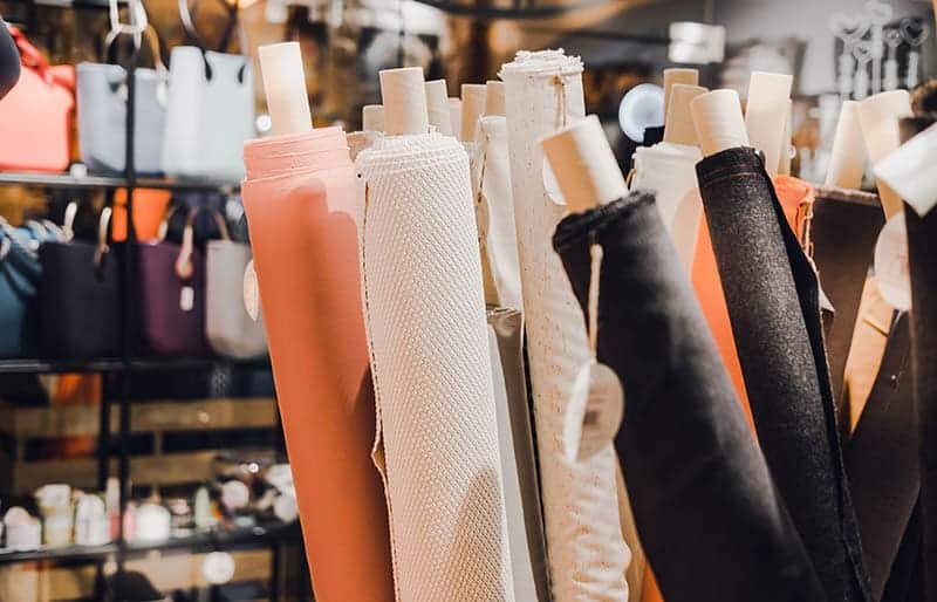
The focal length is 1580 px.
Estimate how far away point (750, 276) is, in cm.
182.5
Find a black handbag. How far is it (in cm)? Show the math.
Location: (81, 296)
Edges: (73, 212), (77, 358)
Size in pixels = √((77 - 73)² + (358 - 212)²) = 146 px
Real size ≈ 38.9 cm
Distance from the camera = focal length × real size / size in pixels = 1580 × 38.9 / 146 = 421.0 cm
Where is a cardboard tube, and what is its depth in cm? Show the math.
Location: (883, 135)
Edges: (883, 93), (886, 217)
Size in pixels = √((886 - 883)² + (217 - 93)²) = 124 px
Real size ≈ 15.2 cm
Distance from the camera = focal length × real size / size in pixels = 1580 × 15.2 / 124 = 193.7 cm
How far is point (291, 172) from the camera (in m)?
1.947
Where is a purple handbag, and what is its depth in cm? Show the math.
Location: (173, 294)
Edges: (170, 354), (190, 210)
Size in pixels = √((190 - 170)² + (354 - 210)²) = 145 px
Real size ≈ 39.8 cm
Distance from the camera = focal length × real size / size in pixels = 1580 × 39.8 / 145 = 433.7 cm
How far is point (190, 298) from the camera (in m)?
4.343
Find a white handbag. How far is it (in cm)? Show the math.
Location: (207, 114)
Edges: (204, 177), (211, 50)
Size in pixels = √((211 - 204)² + (177 - 50)²) = 127 px
Real size ≈ 34.4 cm
Distance from the camera = focal length × real size / size in pixels = 1580 × 34.4 / 127 = 428.0 cm
